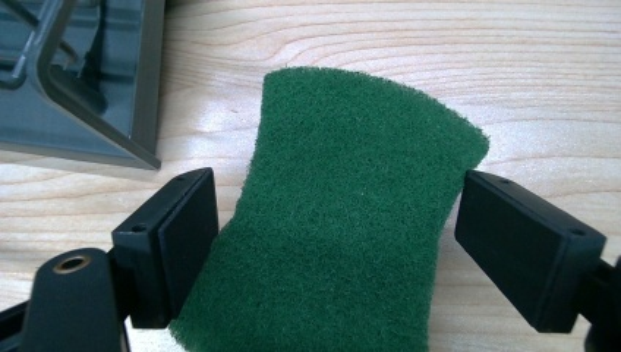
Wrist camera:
1. Can you tell if the spot at (x=504, y=90) is closer to the camera than the basket seen at (x=81, y=110)?
nope
2. How far into the scene is the spot at (x=299, y=148), counting from the camera?
approximately 9.8 centimetres
3. what's the real distance the spot at (x=482, y=330) to the basket seen at (x=81, y=110)
approximately 14.3 centimetres
4. Tell me how far into the scene the spot at (x=110, y=151) sits, measured from the camera.
approximately 11.7 centimetres
5. How far back from the lens is the spot at (x=527, y=116)?
approximately 12.8 centimetres
